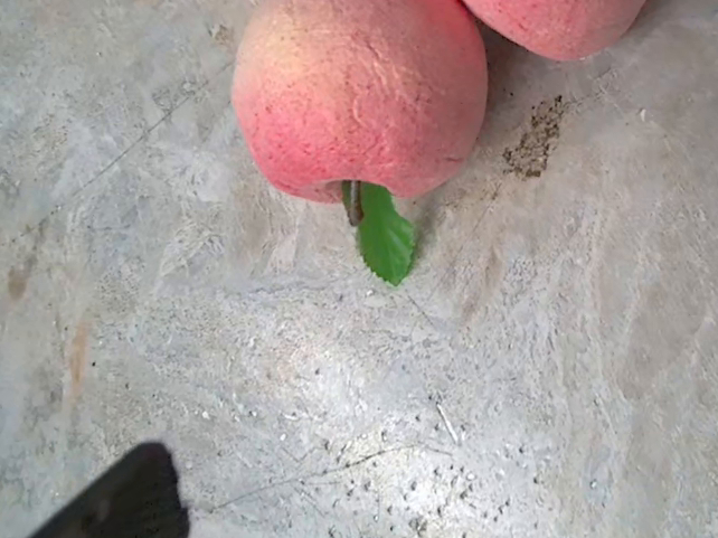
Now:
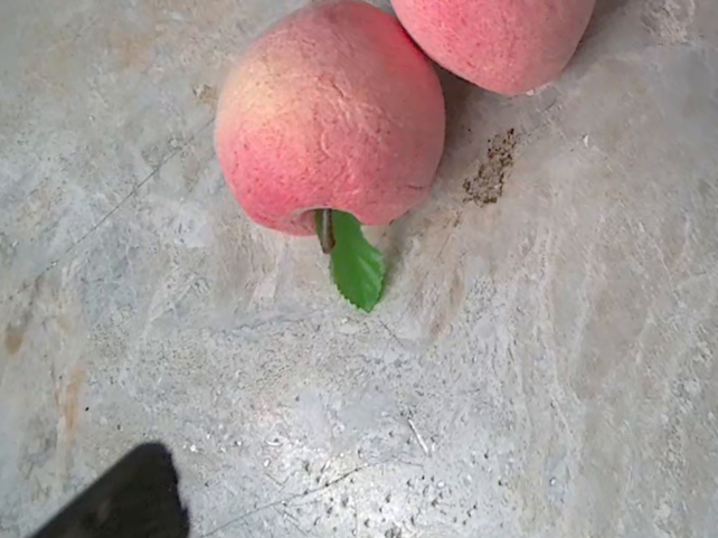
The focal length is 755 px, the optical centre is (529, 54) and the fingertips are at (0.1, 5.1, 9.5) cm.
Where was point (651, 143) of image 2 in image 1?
[717, 123]
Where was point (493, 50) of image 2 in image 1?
[550, 13]
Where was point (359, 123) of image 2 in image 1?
[396, 89]
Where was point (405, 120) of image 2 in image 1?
[447, 87]
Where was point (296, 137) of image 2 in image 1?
[325, 103]
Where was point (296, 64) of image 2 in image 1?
[327, 19]
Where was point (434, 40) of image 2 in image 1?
out of view
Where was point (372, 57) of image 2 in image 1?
[413, 14]
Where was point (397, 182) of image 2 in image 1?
[435, 155]
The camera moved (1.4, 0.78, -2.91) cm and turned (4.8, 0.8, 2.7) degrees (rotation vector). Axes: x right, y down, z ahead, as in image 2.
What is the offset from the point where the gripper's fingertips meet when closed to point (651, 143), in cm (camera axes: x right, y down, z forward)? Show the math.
In image 1: (717, 123)
Lens distortion: small
With the camera's turn undone = (717, 123) rotated by (-4.8, -0.8, -2.7) degrees = (712, 178)
Parallax in x = 712 − 651 = 61 px
Pixels from centre = 712 − 529 = 183 px
Depth = (focal length × move right − pixels from centre × move ahead) / parallax = (755 × 1.4 − 183 × (-2.91)) / 61 = (1057 − (-532.53)) / 61 = 1589.53 / 61 = 26.1 cm
Right of the camera ≈ 4.2 cm
Down from the camera ≈ 2.9 cm
From the fingertips = (right, down, depth) − fingertips = (4.2, 2.9, 26.1) − (0.1, 5.1, 9.5) = (4.1, -2.2, 16.6) cm
Between the fingers? no
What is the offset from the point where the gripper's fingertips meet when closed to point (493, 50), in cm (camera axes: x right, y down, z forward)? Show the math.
In image 1: (550, 13)
Lens distortion: small
With the camera's turn undone = (550, 13) rotated by (-4.8, -0.8, -2.7) degrees = (539, 76)
Parallax in x = 539 − 493 = 46 px
Pixels from centre = 539 − 529 = 10 px
Depth = (focal length × move right − pixels from centre × move ahead) / parallax = (755 × 1.4 − 10 × (-2.91)) / 46 = (1057 − (-29.1)) / 46 = 1086.1 / 46 = 23.6 cm
Right of the camera = (x − centre x) × depth / focal length = (493 − 529) × 23.6 / 755 = -1.1 cm
Down from the camera = (y − centre y) × depth / focal length = (50 − 54) × 23.6 / 755 = -0.1 cm
From the fingertips = (right, down, depth) − fingertips = (-1.1, -0.1, 23.6) − (0.1, 5.1, 9.5) = (-1.2, -5.2, 14.1) cm
Between the fingers? no
